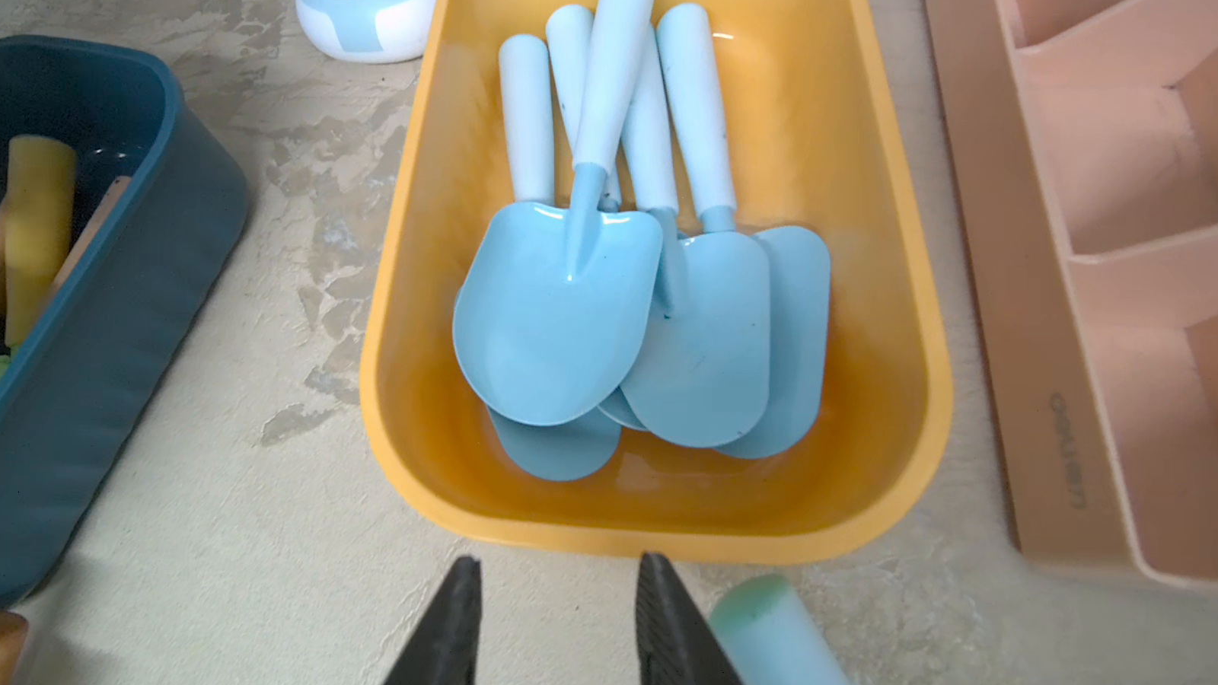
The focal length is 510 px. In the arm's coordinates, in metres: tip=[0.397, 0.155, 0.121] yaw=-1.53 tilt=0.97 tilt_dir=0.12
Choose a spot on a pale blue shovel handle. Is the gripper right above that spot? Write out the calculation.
Pale blue shovel handle: pixel (684, 33)
Where the gripper would land: (593, 601)
Error right in the image ≈ 0.051 m
Error up in the image ≈ 0.219 m
Image right, in the arm's axes = (cos(yaw), sin(yaw)) = (cos(-1.53), sin(-1.53)) = (0.041, -0.999)
Image up, in the arm's axes = (-sin(yaw), cos(yaw)) = (0.999, 0.041)
Move = error right * image right + error up * image up = 0.051 * (0.041, -0.999) + 0.219 * (0.999, 0.041) = (0.221, -0.042) m
Target = tip + move = (0.397, 0.155) + (0.221, -0.042) = (0.618, 0.113) m
Distance to move = sqrt(0.221^2 + (-0.042)^2) = 0.225 m
Lined up (within 0.02 m)? 0.225 >= 0.02, so no
